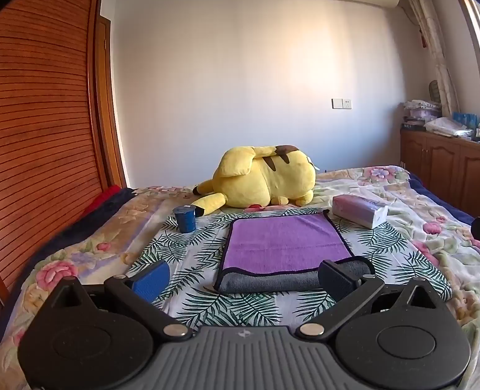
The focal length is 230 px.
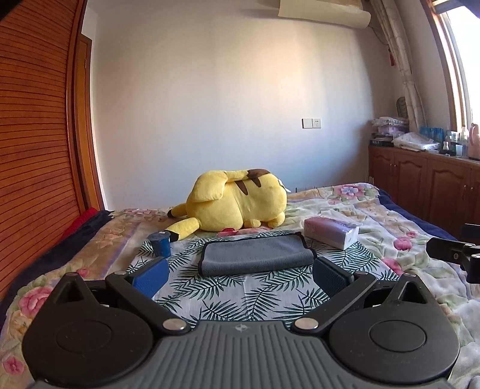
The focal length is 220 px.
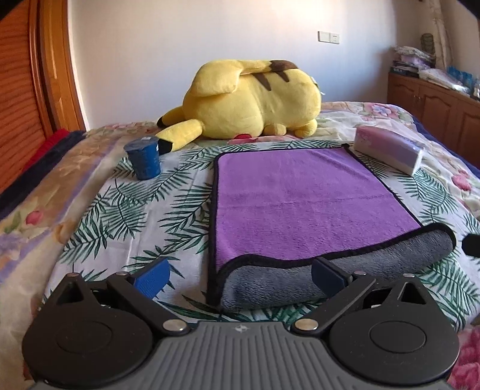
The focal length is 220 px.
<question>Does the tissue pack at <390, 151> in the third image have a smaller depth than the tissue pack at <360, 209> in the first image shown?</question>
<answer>Yes</answer>
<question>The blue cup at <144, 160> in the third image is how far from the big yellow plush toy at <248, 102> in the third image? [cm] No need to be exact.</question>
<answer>31 centimetres</answer>
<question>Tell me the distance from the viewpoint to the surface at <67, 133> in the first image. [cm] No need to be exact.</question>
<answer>69 centimetres</answer>
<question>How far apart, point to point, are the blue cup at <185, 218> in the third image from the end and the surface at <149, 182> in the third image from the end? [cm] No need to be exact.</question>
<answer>152 centimetres</answer>
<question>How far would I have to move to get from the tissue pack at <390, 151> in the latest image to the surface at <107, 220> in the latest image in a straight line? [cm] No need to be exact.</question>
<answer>53 centimetres</answer>
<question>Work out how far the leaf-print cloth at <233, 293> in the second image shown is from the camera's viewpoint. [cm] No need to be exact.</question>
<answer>45 centimetres</answer>
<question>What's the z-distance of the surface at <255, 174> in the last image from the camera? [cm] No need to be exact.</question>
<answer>36 centimetres</answer>
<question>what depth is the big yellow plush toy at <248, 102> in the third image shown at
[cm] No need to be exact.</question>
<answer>53 centimetres</answer>
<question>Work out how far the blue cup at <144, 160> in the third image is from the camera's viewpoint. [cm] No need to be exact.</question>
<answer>36 centimetres</answer>
